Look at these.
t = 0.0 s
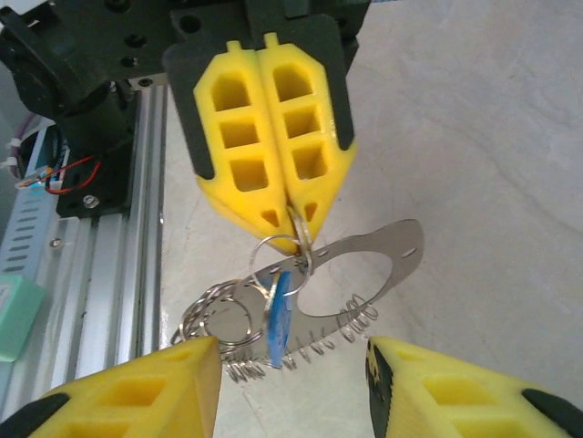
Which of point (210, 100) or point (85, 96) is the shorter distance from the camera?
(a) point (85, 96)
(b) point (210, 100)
b
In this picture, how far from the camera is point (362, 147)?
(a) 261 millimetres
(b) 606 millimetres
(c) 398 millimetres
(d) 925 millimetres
c
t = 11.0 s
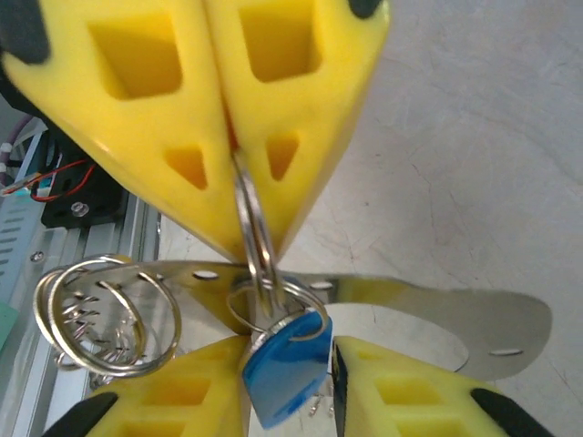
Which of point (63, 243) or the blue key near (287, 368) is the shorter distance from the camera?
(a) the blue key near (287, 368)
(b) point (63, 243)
a
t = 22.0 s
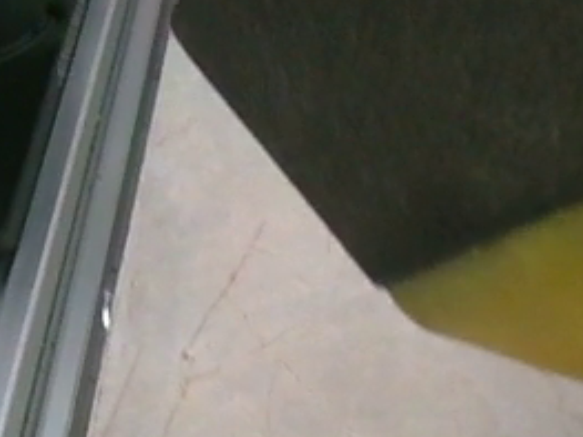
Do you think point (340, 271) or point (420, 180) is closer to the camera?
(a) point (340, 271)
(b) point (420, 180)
b
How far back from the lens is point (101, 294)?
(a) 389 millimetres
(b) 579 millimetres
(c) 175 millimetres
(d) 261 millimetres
d
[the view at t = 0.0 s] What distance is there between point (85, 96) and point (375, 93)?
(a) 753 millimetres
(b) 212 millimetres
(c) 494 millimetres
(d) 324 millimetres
d
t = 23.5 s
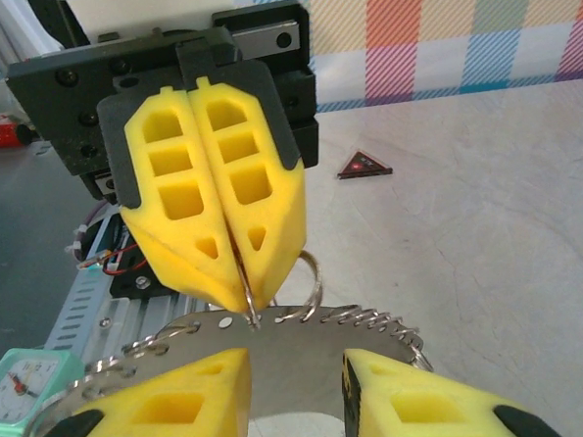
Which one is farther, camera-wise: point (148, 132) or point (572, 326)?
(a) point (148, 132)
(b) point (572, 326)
b
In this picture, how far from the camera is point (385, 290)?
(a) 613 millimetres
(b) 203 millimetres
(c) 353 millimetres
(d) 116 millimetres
c
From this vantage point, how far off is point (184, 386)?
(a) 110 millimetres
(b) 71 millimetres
b
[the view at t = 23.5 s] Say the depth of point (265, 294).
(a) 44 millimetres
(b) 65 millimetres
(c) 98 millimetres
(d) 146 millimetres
c
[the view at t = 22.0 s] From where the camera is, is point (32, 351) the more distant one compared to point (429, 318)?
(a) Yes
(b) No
a
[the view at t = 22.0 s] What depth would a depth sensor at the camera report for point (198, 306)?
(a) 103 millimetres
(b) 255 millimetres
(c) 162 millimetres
b
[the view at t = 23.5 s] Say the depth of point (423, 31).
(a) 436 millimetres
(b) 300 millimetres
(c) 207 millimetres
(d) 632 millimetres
d
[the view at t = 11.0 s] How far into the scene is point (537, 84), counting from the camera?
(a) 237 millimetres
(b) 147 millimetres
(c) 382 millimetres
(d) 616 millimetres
c
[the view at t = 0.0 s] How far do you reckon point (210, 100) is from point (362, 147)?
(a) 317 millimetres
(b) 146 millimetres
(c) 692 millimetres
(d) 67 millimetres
a
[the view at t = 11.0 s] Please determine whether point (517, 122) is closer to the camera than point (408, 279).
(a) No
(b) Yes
a
